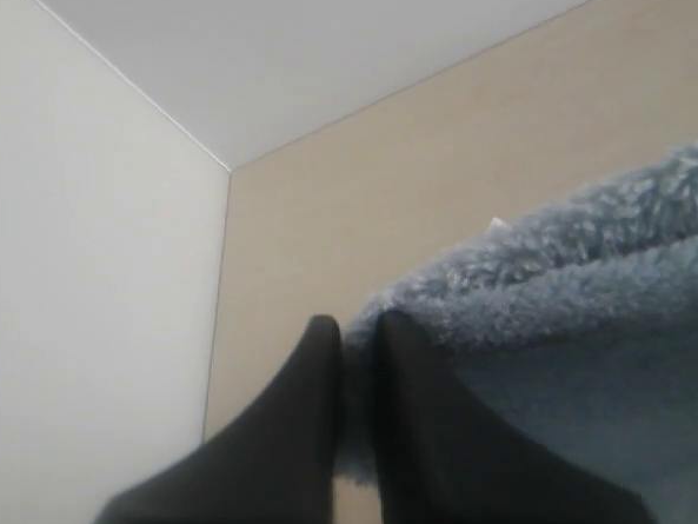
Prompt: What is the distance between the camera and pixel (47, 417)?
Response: I'd estimate 526 mm.

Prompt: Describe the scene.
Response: A fluffy grey-blue cloth fills much of the right side, with dark, blurry gripper fingers at the bottom near its edge. Behind it is a plain tan surface, bordered by pale grey and white surfaces at the top and left.

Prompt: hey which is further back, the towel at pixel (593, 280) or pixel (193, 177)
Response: It's pixel (193, 177).

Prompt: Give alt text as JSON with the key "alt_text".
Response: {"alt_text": "Dark gripper fingers close to a fluffy grey-blue cloth, with a tan surface and pale surfaces behind."}

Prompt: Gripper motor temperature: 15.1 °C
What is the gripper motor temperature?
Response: 15.1 °C

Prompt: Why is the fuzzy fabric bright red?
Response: The fuzzy fabric isn't red; it is a greyish blue.

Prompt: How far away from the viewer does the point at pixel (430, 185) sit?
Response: It's roughly 657 mm from the lens.

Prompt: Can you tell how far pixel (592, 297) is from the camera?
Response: Around 115 mm.

